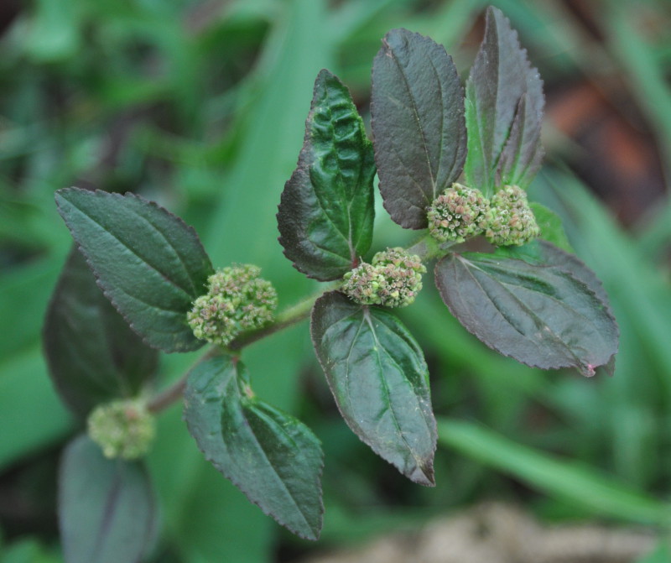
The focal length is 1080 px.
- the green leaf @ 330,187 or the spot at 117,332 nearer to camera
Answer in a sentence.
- The green leaf @ 330,187 is in front.
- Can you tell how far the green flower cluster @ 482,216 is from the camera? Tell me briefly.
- Depth: 0.131 m.
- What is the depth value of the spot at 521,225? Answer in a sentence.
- That's 0.132 m.
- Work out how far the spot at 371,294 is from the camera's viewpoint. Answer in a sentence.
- I'd say 0.127 m.
